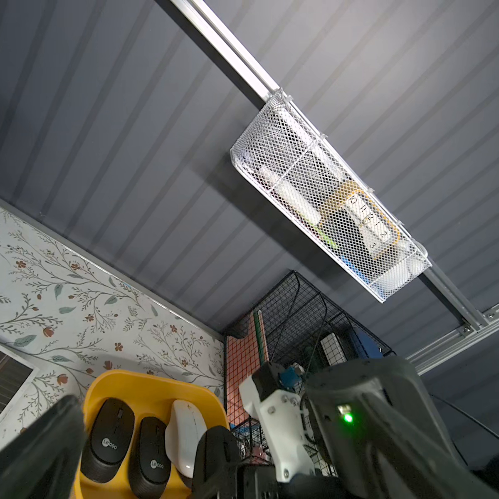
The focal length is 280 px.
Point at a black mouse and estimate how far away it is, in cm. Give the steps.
Pixel: (150, 463)
Edge pixels: (129, 457), (167, 457)
Apparent span = 167 − 129 = 38 px
Physical span ≈ 5.2 cm
Distance = focal length × physical span / apparent span = 280 × 5.2 / 38 = 38.3 cm
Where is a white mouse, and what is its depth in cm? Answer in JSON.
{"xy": [186, 428], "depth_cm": 41.8}
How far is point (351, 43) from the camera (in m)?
0.436
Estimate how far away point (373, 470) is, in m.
0.084
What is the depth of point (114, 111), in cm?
49.2
